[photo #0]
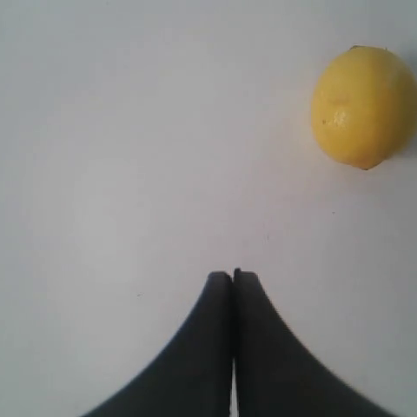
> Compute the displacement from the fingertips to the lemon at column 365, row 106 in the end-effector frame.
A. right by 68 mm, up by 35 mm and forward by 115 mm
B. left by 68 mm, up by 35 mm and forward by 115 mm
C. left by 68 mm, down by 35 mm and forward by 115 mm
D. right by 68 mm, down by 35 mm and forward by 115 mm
A
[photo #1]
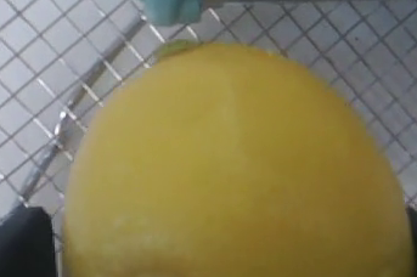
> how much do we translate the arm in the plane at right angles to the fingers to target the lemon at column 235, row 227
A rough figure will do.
Right by 2 mm and up by 20 mm
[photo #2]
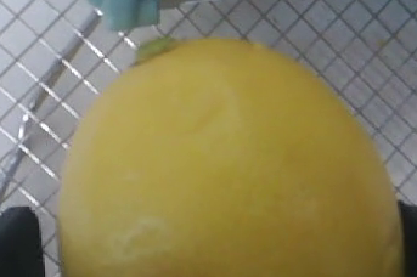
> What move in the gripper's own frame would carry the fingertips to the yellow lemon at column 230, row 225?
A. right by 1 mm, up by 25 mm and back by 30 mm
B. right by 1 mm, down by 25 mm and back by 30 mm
A
